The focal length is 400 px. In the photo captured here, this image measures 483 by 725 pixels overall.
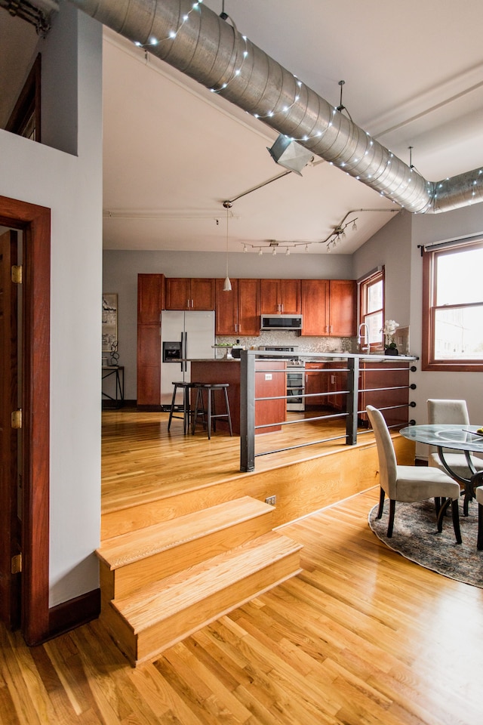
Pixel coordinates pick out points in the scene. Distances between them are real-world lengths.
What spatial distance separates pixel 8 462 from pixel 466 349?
4665 mm

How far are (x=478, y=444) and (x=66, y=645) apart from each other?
2.70 metres

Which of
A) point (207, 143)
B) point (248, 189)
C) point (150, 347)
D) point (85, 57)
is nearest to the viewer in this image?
point (85, 57)

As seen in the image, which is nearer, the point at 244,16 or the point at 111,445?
the point at 244,16

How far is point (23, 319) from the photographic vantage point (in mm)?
1955

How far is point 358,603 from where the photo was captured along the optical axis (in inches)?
86.7

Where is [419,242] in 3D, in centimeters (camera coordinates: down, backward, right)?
(-153, -505, 225)

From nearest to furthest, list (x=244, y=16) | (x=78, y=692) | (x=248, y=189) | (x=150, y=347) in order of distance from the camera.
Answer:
(x=78, y=692) → (x=244, y=16) → (x=248, y=189) → (x=150, y=347)

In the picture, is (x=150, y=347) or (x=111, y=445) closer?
(x=111, y=445)

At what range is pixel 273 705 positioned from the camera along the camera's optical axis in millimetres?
1527

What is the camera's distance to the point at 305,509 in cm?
348

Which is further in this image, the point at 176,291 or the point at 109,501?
the point at 176,291

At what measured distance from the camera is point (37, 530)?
192 cm

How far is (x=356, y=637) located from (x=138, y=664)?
3.36 ft

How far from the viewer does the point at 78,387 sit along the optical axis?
2066 mm

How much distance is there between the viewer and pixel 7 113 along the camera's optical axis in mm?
3477

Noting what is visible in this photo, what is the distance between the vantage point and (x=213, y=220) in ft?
19.9

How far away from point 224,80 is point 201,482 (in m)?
2.42

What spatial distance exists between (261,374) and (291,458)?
114 cm

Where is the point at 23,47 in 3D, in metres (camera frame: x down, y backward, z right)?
(-2.11, -2.68, -1.47)

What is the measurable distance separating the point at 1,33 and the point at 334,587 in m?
4.02

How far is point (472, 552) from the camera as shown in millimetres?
2816

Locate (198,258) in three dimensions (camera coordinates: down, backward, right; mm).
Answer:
(-1969, -7562, -809)
